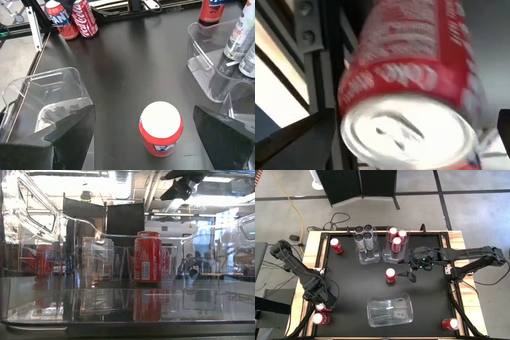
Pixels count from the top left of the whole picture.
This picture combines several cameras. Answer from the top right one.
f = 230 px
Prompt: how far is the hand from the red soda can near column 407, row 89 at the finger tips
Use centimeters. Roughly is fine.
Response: About 3 cm from the red soda can near column 407, row 89.

